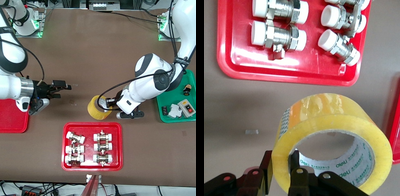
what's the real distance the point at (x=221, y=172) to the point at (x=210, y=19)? ~310 mm
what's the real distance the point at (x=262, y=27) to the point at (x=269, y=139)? ~242 mm
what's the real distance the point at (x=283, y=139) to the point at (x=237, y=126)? ~231 mm
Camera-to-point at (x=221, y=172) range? ~331 mm
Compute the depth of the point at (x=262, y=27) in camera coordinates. ~269 mm
